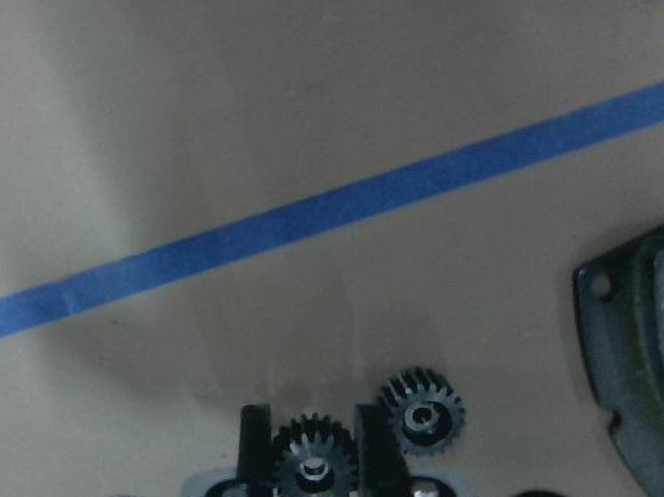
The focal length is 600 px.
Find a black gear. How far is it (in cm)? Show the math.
Location: (424, 409)
Edge pixels: (407, 369), (441, 451)
Size in pixels = sqrt((441 - 407)^2 + (451 - 369)^2) = 89 px
Physical size ≈ 2.4 cm
Distance from the camera = focal length * physical size / size in pixels = 600 * 2.4 / 89 = 16.2 cm
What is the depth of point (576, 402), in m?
0.169
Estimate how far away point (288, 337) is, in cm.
16.0
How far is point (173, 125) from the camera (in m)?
0.147
